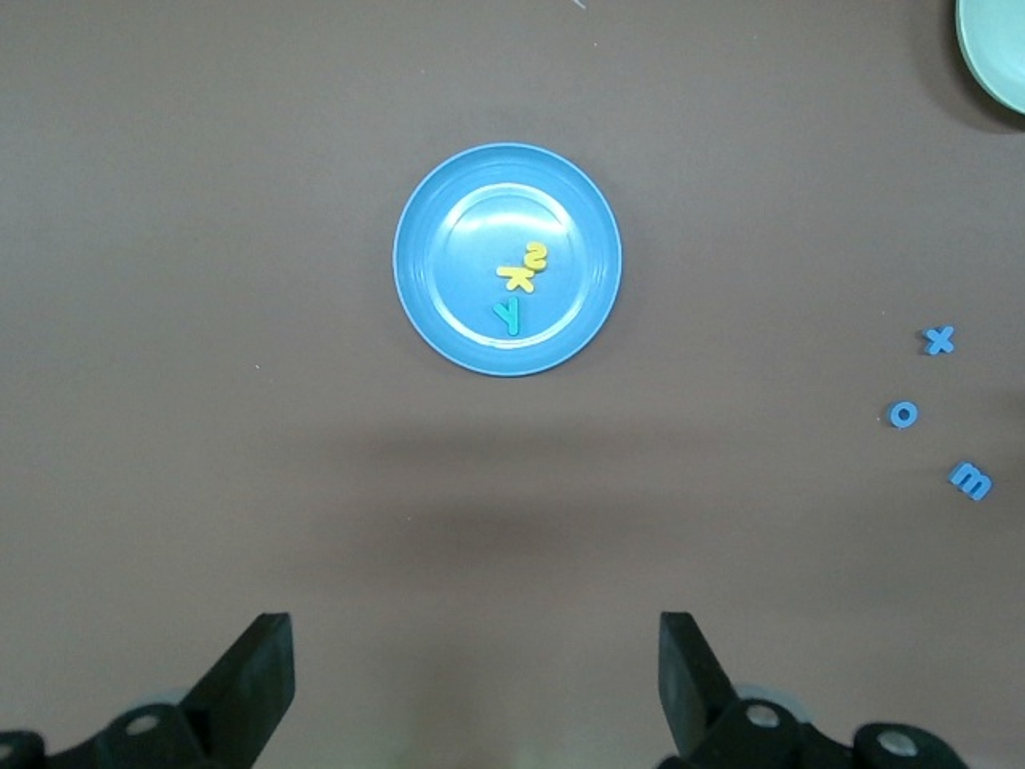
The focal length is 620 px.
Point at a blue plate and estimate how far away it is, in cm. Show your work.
Position in the image: (506, 239)
Endpoints: (507, 144), (507, 375)
Size in the image = 375 − 144 = 231 px
Real size ≈ 19.8 cm
Depth = focal length × real size / size in the image = 620 × 19.8 / 231 = 53.1 cm
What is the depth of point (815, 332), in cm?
57.1
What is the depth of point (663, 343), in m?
0.57
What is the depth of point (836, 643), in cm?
62.0
